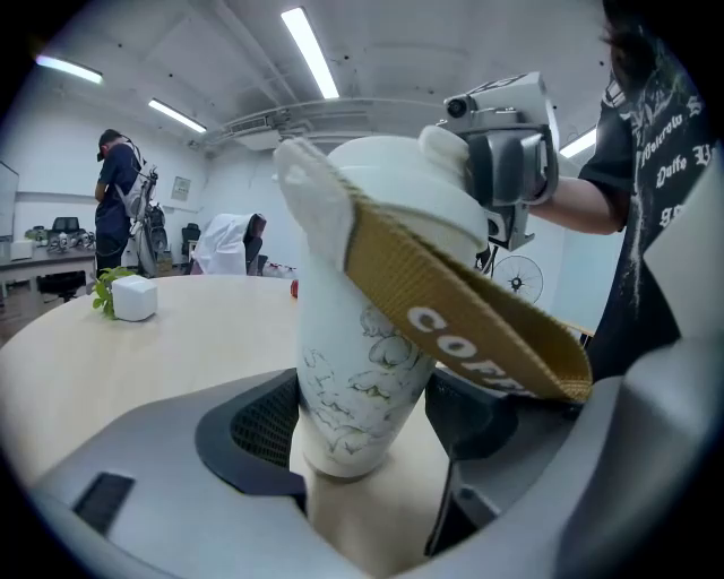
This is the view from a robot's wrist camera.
**Question:** farther from camera: pixel (285, 390) or pixel (215, 351)? Answer in a sentence.
**Answer:** Pixel (215, 351) is farther.

**Question:** Which object lies further away from the lens, the cup located at (352, 386) or pixel (283, 360)? Tell me briefly.
**Answer:** Pixel (283, 360).

**Question:** What's the distance between pixel (240, 234) and the cup located at (352, 386)? Tell me briefly.
**Answer:** Approximately 38.7 in.

**Question:** Can you tell if pixel (364, 428) is closer to the camera than pixel (222, 294)? Reply YES or NO.
**Answer:** YES.

**Question:** distance pixel (213, 287) and pixel (364, 428)
Tell me briefly.
**Answer:** approx 23.4 in

**Question:** Looking at this photo, what's the depth of pixel (240, 234)? Answer in a sentence.
**Answer:** I'd say 29.6 in.

**Question:** Along the viewing direction, how far away is pixel (213, 287)? Tell me briefly.
**Answer:** Around 17.0 in.

